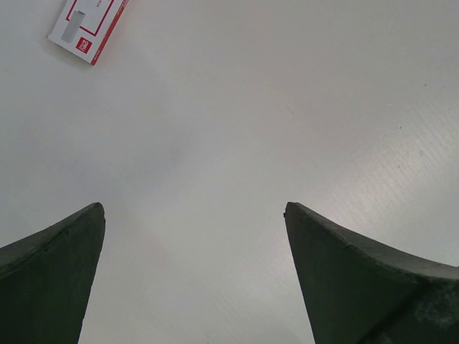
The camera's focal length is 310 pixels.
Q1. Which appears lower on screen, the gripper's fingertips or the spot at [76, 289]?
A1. the spot at [76, 289]

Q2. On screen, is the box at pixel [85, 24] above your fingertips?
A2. yes

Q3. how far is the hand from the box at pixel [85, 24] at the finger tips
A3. 18.6 cm

